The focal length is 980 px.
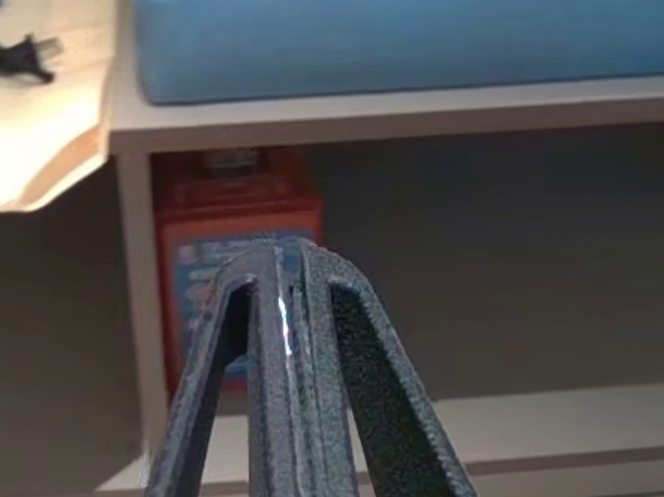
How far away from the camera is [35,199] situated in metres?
0.53

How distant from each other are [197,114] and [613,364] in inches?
20.92

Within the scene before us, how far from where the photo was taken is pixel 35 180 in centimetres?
52.2

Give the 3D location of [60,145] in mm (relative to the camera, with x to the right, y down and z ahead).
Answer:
(-152, -58, 537)

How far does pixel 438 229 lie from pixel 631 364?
0.818 feet

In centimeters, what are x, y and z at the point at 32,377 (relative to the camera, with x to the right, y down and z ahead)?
(-27.9, 12.0, 87.9)

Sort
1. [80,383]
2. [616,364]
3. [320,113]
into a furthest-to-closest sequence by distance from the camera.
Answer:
[616,364] → [80,383] → [320,113]

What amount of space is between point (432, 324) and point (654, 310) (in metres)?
0.22

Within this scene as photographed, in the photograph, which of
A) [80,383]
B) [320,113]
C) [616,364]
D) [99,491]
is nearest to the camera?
[320,113]

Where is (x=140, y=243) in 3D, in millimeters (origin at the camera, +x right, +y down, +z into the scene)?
(-127, -4, 638)

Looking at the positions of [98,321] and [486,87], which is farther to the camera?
[98,321]

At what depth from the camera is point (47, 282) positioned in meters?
0.97

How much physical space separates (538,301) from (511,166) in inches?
8.85

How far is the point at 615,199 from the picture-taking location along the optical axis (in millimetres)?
1142

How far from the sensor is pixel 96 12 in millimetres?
677

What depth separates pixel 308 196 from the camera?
0.80 meters

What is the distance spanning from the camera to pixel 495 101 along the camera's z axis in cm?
63.3

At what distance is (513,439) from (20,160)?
1.724 feet

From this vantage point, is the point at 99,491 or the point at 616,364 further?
the point at 616,364

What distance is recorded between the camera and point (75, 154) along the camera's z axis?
54.5 cm

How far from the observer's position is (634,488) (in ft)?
2.98

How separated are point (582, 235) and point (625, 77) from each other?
1.494ft

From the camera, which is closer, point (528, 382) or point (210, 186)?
point (210, 186)
